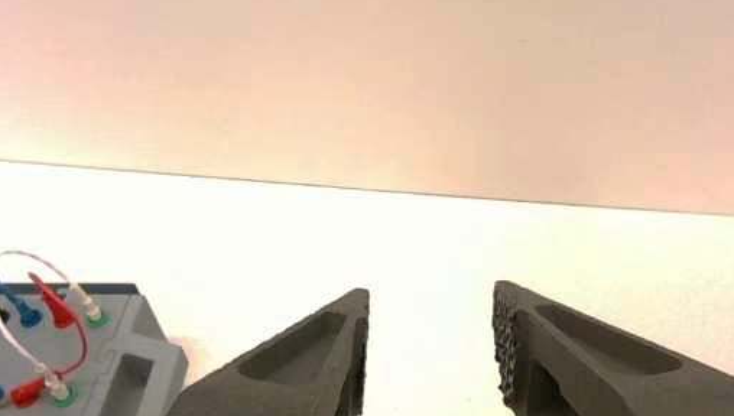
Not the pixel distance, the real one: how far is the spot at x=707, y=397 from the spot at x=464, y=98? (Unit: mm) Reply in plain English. Best guess: 433 millimetres.
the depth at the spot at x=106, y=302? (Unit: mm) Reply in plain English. The camera is 429 millimetres from the spot at x=106, y=302.
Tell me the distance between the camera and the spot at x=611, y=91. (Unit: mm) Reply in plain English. It's roughly 472 millimetres from the lens.
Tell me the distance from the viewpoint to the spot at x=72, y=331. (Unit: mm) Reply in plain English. Maybe 414 millimetres.
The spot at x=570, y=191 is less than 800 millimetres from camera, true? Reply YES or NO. YES
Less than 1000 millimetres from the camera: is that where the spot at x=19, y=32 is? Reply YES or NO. YES
